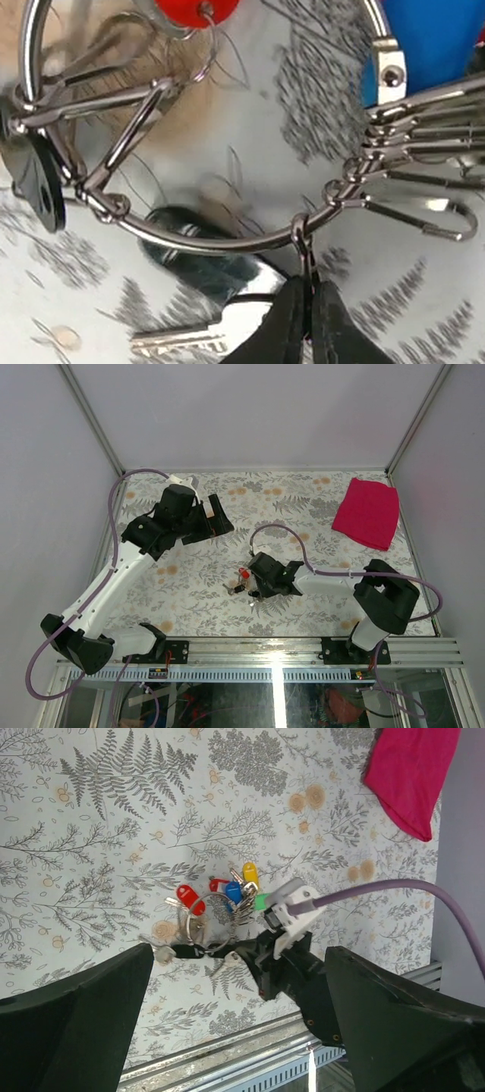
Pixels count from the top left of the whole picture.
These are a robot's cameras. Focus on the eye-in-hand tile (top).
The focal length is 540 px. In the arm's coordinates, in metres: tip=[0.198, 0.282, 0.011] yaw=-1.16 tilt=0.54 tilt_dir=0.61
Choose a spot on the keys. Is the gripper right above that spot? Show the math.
Keys: at (433, 6)
Where the gripper would land: (313, 284)
Gap right in the picture ≈ 0.028 m
Gap up in the picture ≈ 0.073 m
Picture right, in the arm's axes = (cos(yaw), sin(yaw)) = (cos(-1.16), sin(-1.16)) = (0.399, -0.917)
Picture up, in the arm's axes = (-sin(yaw), cos(yaw)) = (0.917, 0.399)
Move = gap right × picture right + gap up × picture up = 0.028 × (0.399, -0.917) + 0.073 × (0.917, 0.399) = (0.078, 0.003) m
New position = tip + move = (0.198, 0.282) + (0.078, 0.003) = (0.276, 0.285) m
Length of the move = √(0.078² + 0.003²) = 0.078 m
Lined up (within 0.02 m)? 0.078 ≥ 0.02, so no
